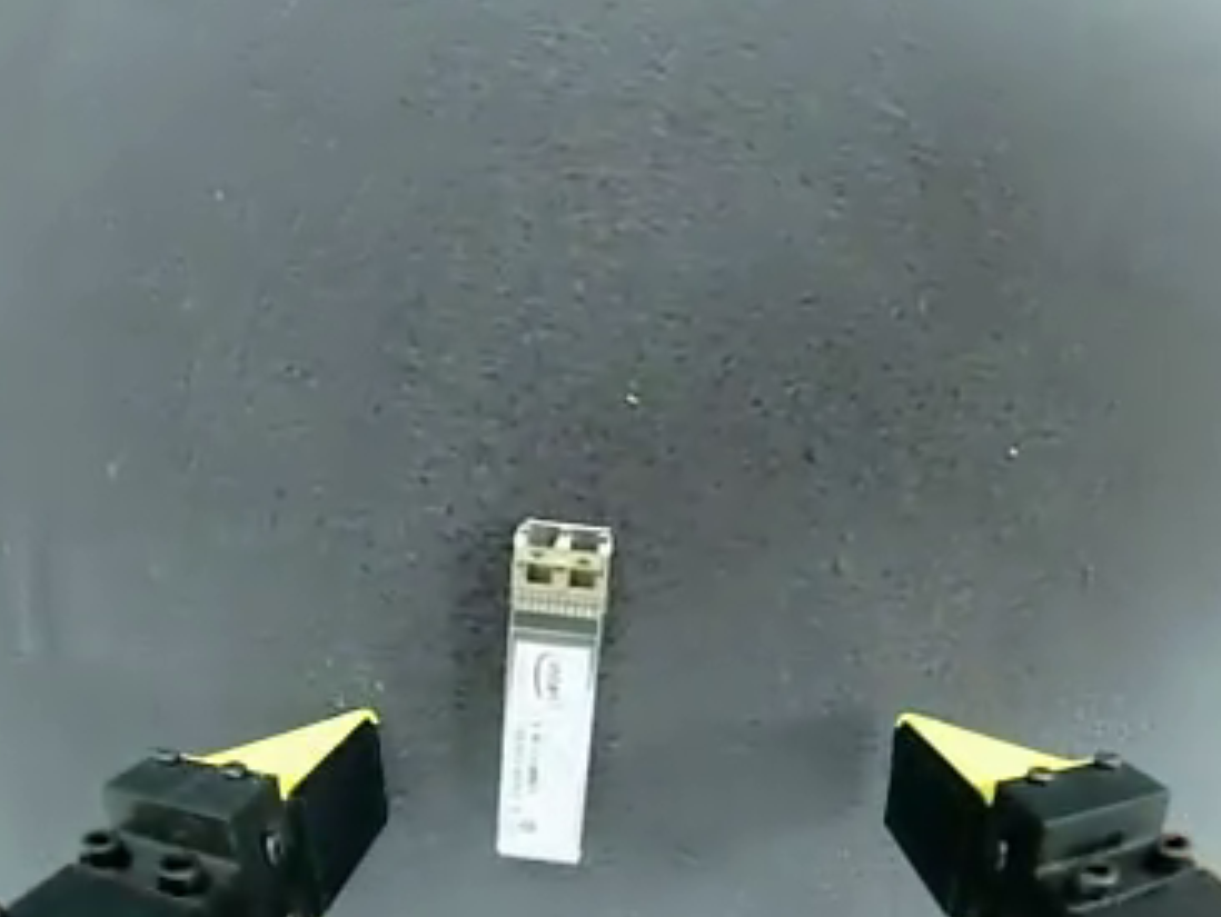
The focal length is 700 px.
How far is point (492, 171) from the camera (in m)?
0.107
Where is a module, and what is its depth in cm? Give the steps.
Location: (552, 735)
Edge pixels: (504, 688), (594, 694)
Size in pixels = sqrt((594 - 504)^2 + (694 - 688)^2) = 90 px
Actual size: about 1.4 cm
Distance = focal length * actual size / size in pixels = 700 * 1.4 / 90 = 10.9 cm
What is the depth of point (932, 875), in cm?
8.4
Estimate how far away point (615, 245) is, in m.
0.108
